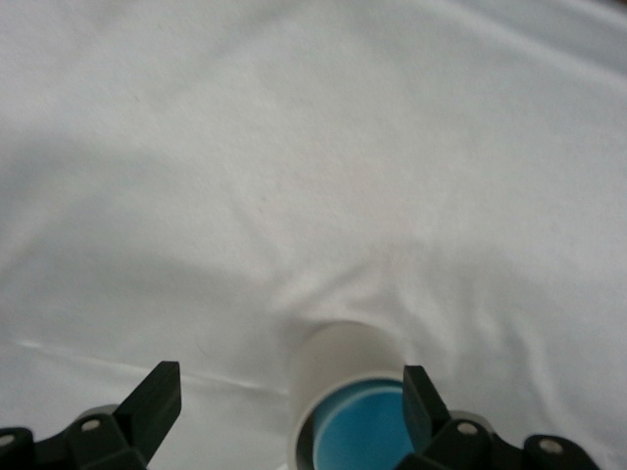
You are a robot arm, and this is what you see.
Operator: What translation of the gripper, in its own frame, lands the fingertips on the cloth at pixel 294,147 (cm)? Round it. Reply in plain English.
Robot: The fingertips will meet the cloth at pixel 294,147 after a gripper-frame move of 1 centimetre to the left, 12 centimetres up and 11 centimetres forward.
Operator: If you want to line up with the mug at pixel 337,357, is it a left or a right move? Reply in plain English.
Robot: Compared with the jaws, the mug at pixel 337,357 is off to the right.
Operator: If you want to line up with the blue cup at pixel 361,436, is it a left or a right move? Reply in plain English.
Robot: Compared with the jaws, the blue cup at pixel 361,436 is off to the right.
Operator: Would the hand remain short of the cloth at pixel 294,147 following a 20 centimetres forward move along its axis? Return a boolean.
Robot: False
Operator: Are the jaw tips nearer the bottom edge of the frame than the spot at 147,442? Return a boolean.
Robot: False.
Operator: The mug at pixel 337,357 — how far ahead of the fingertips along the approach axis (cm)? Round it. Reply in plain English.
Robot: The remaining forward travel before the fingers are even with the mug at pixel 337,357 is 7 centimetres.
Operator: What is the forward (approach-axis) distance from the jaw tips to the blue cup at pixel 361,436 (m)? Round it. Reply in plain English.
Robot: The remaining forward travel before the fingers are even with the blue cup at pixel 361,436 is 0.02 metres.
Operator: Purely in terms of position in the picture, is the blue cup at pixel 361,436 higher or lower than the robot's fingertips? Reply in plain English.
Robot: In the picture, the blue cup at pixel 361,436 appears lower than the robot's fingertips.
